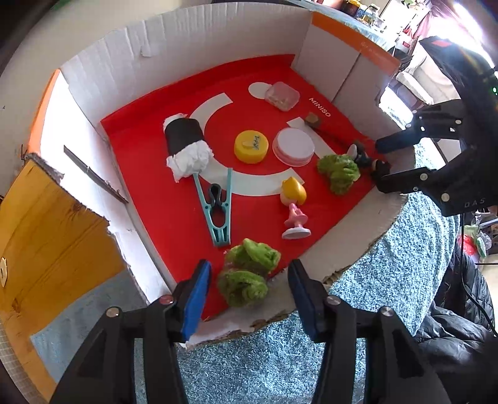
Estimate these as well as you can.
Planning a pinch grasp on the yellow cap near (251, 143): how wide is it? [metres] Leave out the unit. 0.029
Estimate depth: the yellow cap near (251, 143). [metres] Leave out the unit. 0.157
